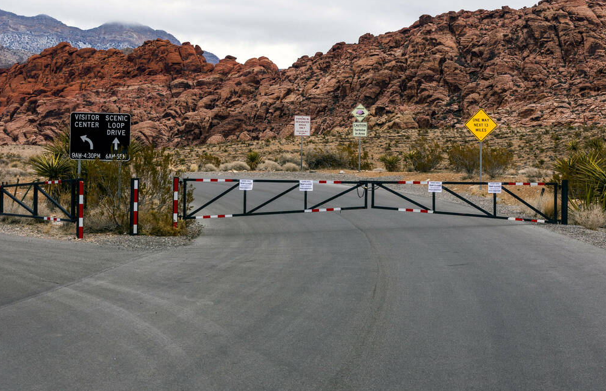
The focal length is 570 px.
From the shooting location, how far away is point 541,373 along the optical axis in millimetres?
4707

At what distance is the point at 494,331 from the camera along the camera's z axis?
5.81m

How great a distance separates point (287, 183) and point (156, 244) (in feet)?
58.0

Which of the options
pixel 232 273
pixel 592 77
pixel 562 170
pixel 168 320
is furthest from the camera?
pixel 592 77

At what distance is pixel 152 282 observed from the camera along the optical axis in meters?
8.09

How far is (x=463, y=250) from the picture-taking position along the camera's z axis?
1086cm

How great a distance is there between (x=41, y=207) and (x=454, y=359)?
1495 centimetres

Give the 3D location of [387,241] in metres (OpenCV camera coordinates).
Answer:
(1.79, 0.98, 12.04)

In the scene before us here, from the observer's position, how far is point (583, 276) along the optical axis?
8.67 metres

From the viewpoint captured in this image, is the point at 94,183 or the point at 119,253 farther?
the point at 94,183

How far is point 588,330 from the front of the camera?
5.95 meters

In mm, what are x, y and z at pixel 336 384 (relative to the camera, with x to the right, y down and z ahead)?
(258, 1467, 4412)

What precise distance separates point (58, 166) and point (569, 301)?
643 inches

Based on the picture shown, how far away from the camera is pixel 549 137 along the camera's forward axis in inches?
2127

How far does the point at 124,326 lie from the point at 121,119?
28.1ft

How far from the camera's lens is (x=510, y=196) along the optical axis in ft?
73.0

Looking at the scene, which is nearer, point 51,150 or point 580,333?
point 580,333

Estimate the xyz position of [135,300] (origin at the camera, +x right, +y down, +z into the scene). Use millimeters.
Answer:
(-2101, 1312, 7036)

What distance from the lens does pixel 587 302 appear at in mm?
7079

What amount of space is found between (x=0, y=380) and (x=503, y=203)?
18.6m

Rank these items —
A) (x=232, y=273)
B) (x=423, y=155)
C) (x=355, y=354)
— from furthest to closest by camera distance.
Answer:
(x=423, y=155) → (x=232, y=273) → (x=355, y=354)

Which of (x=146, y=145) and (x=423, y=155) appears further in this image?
(x=423, y=155)

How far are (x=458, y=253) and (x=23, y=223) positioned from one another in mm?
11150
